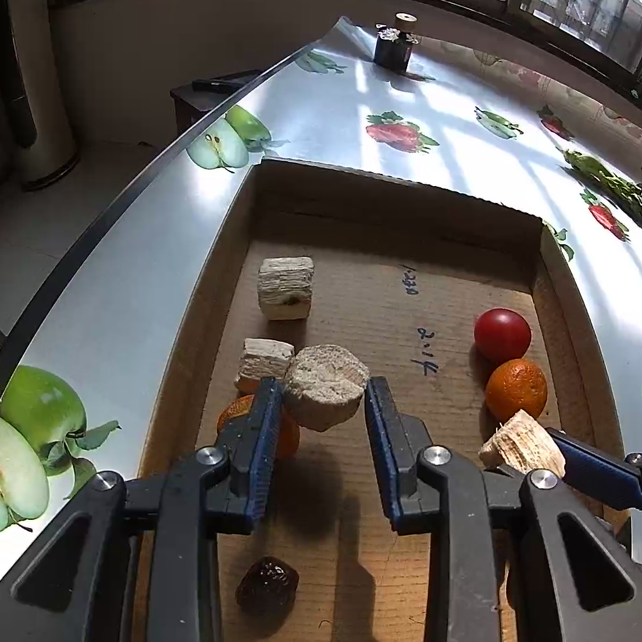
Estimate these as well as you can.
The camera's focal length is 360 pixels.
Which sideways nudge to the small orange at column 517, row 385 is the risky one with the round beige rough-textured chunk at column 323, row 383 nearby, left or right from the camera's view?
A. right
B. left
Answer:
B. left
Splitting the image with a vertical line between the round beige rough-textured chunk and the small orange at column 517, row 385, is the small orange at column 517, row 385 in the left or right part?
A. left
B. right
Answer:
B. right
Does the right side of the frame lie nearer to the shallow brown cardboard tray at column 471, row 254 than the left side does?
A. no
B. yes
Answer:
B. yes
